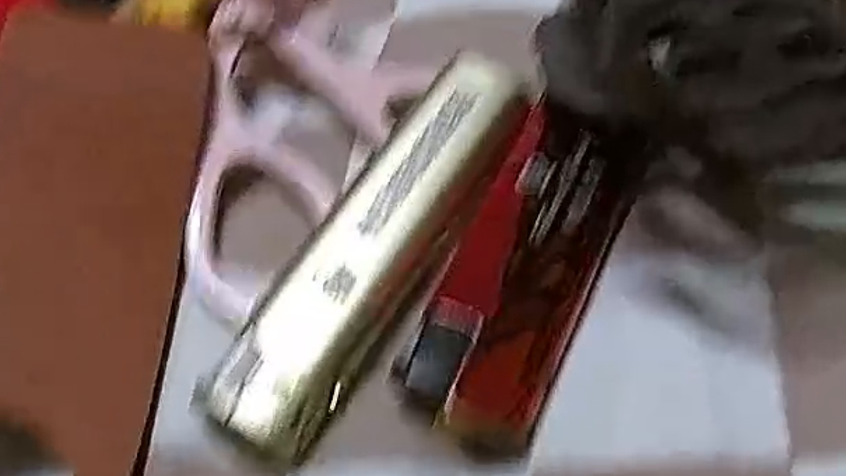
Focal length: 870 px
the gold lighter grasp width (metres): 0.019
